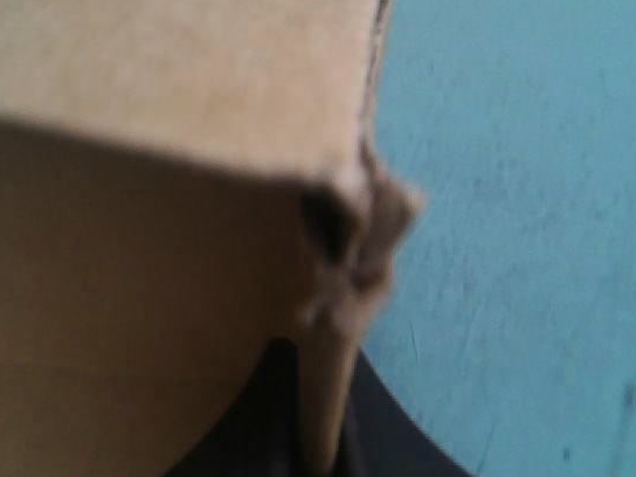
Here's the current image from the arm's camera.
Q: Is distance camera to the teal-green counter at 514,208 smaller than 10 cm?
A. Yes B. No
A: B
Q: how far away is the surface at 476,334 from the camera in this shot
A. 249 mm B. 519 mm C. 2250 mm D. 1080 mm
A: A
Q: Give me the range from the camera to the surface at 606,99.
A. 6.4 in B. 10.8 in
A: B
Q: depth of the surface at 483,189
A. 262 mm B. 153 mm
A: A
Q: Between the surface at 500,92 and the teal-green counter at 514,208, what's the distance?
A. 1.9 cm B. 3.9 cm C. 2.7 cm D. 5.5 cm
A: D
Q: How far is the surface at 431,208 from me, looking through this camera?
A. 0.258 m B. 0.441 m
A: A
